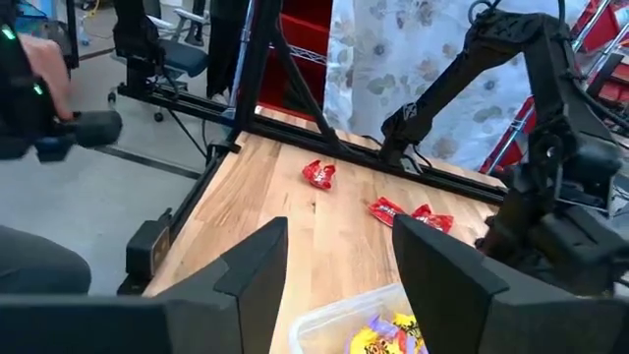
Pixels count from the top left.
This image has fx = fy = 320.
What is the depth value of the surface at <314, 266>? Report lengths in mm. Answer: That's 446 millimeters.
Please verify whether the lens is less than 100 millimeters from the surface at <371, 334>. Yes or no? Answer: No
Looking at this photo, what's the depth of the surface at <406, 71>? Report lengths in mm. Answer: Estimated at 1172 millimeters.
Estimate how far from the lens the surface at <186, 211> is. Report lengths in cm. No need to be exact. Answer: It's 46 centimeters away.
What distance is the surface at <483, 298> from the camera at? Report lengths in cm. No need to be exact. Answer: Somewhere near 6 centimeters.
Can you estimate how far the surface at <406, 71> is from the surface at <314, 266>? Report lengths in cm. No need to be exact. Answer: 95 centimeters
